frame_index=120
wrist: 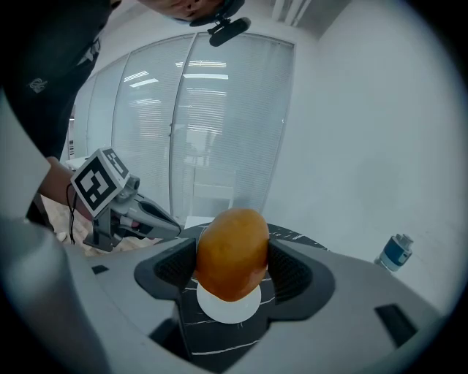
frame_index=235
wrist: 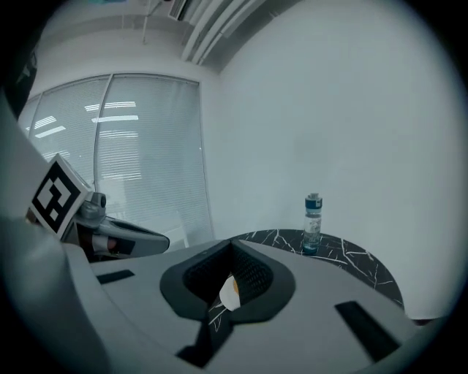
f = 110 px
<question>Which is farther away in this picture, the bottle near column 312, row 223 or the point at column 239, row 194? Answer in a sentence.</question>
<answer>Comparing the bottle near column 312, row 223 with the point at column 239, row 194, the object at greater depth is the point at column 239, row 194.</answer>
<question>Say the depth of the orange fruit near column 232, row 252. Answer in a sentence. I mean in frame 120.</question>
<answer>Judging by eye, the orange fruit near column 232, row 252 is 7.2 centimeters from the camera.</answer>
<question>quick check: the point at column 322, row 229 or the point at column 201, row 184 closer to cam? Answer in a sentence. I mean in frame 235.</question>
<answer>Comparing the point at column 322, row 229 with the point at column 201, row 184, the nearer to the camera is the point at column 322, row 229.</answer>
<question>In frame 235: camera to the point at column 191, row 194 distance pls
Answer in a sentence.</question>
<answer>Seen from the camera, the point at column 191, row 194 lies at a depth of 113.1 centimeters.</answer>
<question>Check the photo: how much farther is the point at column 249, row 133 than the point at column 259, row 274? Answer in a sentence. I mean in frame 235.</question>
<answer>Measured from the camera, the point at column 249, row 133 sits behind the point at column 259, row 274 by 77.0 centimeters.</answer>
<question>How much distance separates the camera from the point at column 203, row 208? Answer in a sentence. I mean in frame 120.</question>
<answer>The distance from the camera to the point at column 203, row 208 comes out to 116.7 centimeters.</answer>
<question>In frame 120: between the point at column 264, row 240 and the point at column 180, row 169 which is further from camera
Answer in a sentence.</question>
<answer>Checking the point at column 264, row 240 against the point at column 180, row 169, the farther from the camera turns out to be the point at column 180, row 169.</answer>
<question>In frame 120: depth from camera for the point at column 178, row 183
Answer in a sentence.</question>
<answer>The camera sees the point at column 178, row 183 at a depth of 118.7 centimeters.</answer>
